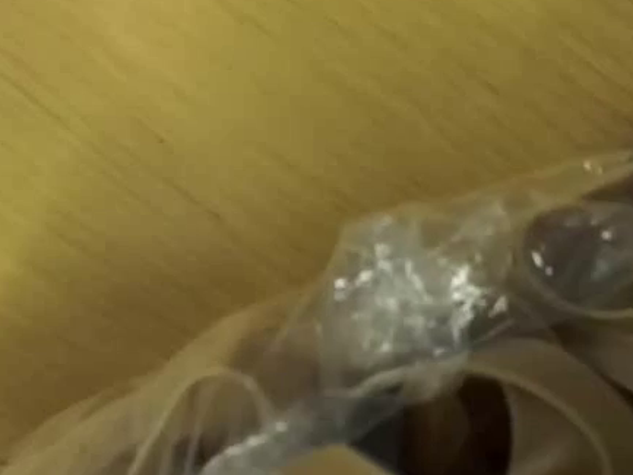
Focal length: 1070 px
pixel (41, 279) depth (metres): 0.286
nearest to cam (pixel (569, 266)|pixel (177, 113)): pixel (569, 266)
depth at pixel (27, 385) (metres): 0.297
shallower of pixel (508, 127) and pixel (47, 260): pixel (508, 127)
pixel (208, 282) camera distance (metres): 0.275
d(pixel (47, 260), pixel (27, 385)) (metres): 0.037
